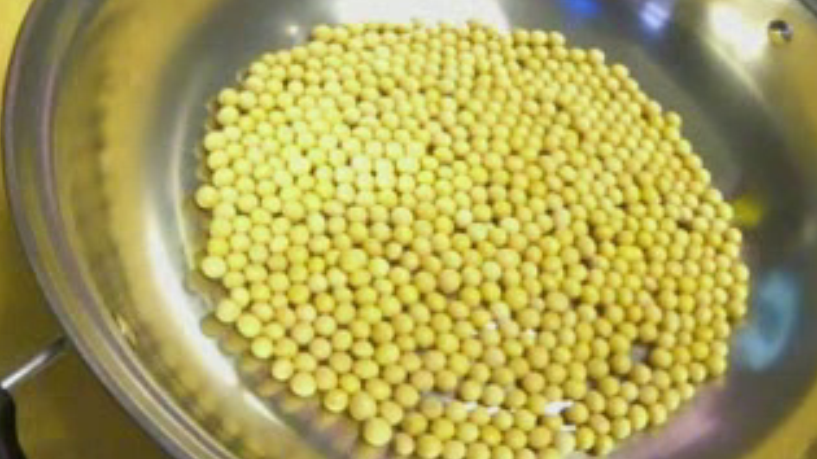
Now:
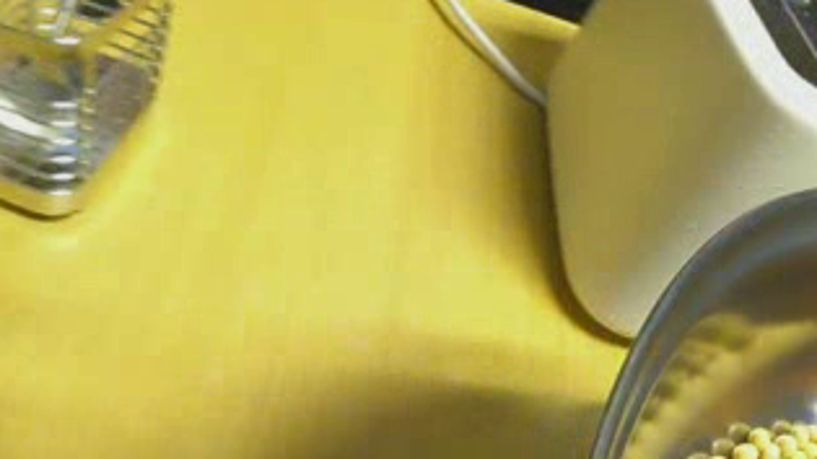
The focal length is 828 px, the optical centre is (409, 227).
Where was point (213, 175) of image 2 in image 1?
out of view
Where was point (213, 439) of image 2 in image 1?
out of view
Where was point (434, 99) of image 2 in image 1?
out of view
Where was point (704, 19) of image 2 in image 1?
out of view
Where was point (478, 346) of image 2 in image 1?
out of view
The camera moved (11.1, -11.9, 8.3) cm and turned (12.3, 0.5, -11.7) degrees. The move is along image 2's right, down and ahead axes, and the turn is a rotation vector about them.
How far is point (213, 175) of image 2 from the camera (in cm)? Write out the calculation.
In image 1: out of view, so can't triangulate
Depth by eye: about 37.7 cm
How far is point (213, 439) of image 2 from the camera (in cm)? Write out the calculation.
In image 1: out of view, so can't triangulate
Depth by eye: about 28.0 cm
